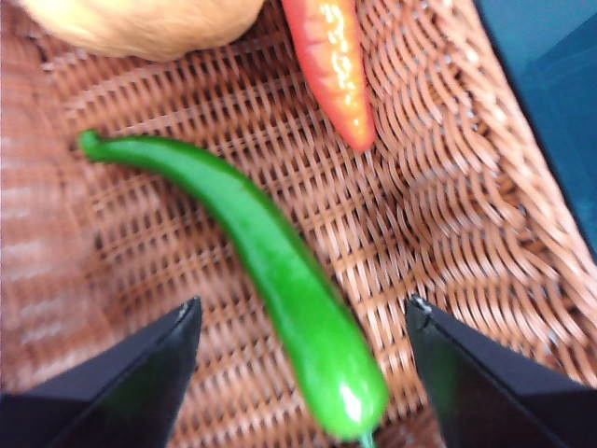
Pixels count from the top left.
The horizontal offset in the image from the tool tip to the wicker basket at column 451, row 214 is six centimetres right.
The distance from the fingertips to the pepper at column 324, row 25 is eleven centimetres.
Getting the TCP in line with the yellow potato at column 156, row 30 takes six centimetres left and eight centimetres up.
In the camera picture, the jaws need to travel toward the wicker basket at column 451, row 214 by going up.
